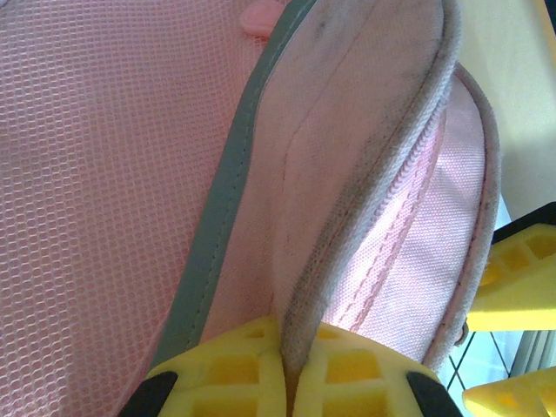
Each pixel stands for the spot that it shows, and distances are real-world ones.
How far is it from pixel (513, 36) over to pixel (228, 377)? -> 0.62 meters.
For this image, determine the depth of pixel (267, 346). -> 0.07 meters.
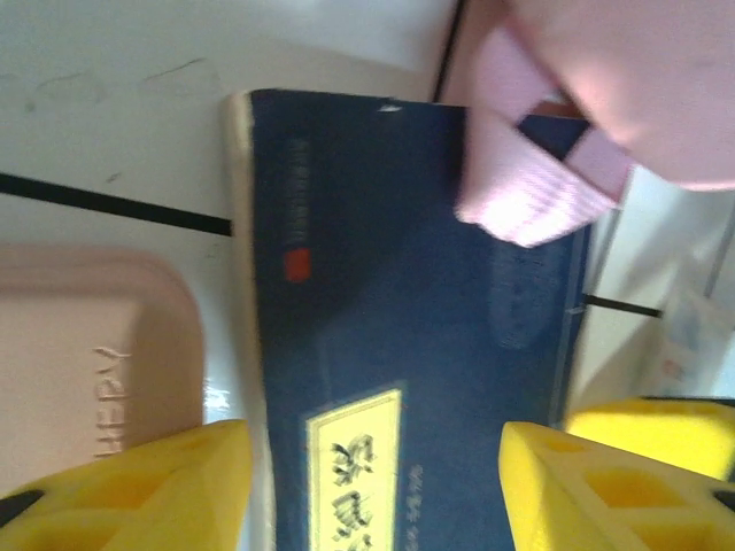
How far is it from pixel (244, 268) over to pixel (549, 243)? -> 0.10 meters.
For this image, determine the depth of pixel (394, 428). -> 0.14 meters.
